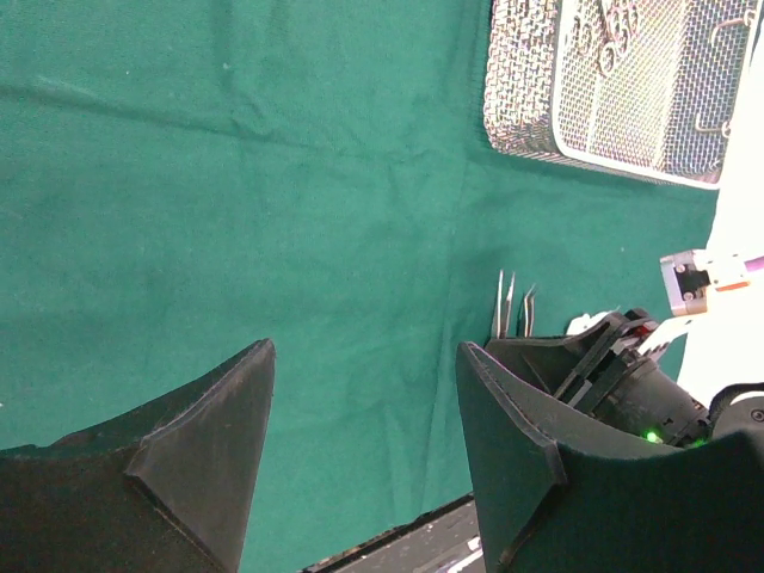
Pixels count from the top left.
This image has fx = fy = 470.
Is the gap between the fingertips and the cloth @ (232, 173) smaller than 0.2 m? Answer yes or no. Yes.
